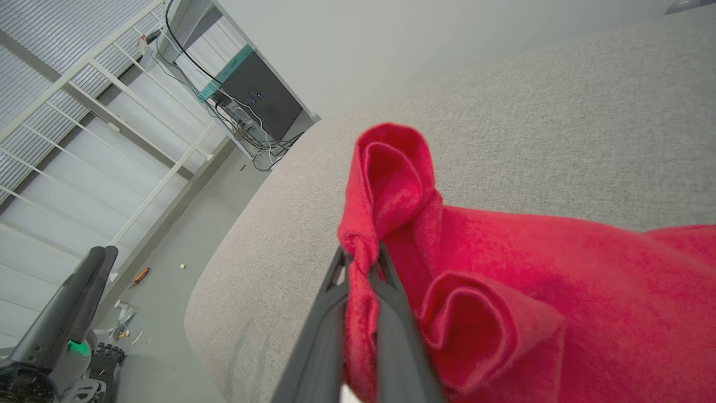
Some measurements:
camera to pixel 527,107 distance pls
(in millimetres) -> 263 mm
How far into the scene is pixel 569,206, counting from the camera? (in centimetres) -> 17.8 cm
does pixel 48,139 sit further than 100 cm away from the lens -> Yes
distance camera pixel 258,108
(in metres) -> 1.394 m
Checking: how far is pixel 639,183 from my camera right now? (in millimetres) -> 163 mm
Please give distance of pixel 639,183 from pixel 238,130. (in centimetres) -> 162.4 cm
